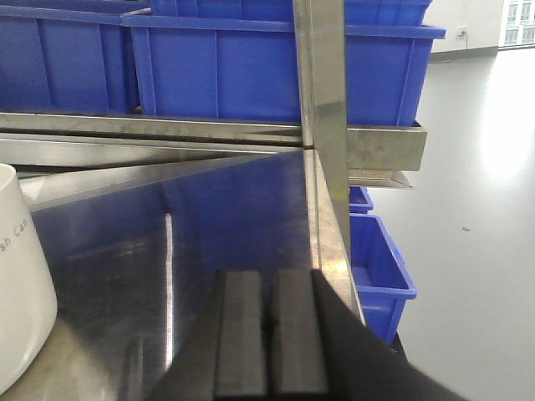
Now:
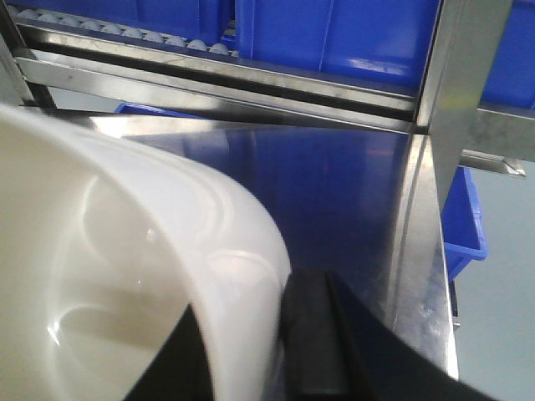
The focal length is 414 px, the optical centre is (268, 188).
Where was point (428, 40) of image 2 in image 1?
[299, 79]
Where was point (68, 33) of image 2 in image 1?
out of view
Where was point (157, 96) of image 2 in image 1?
[68, 156]
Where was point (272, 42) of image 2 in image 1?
[173, 100]
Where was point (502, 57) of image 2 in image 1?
[361, 85]
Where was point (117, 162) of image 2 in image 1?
out of view
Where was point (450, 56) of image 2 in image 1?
[313, 78]
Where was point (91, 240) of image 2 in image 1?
out of view
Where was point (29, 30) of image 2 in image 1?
out of view
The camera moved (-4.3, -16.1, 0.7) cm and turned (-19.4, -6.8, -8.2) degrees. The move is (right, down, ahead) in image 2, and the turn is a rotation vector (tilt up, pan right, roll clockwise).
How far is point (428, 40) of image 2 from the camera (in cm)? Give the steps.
Same point in image 1: (299, 79)
Lens distortion: small
Without the rotation = (299, 79) rotated by (19.4, 6.8, 8.2) degrees = (389, -86)
Disparity in y = -86 - 40 = -126 px
Pixels from centre = -86 - 188 = -274 px
Depth = (focal length * move down - pixels from centre * move ahead) / disparity = (414 * (-16.1) - (-274) * 0.7) / (-126) = (-6665.4 - (-191.8)) / (-126) = -6473.6 / (-126) = 51.4 cm
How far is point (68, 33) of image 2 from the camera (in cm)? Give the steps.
Same point in image 1: out of view, so can't triangulate
Estimated depth ≈ 58.4 cm
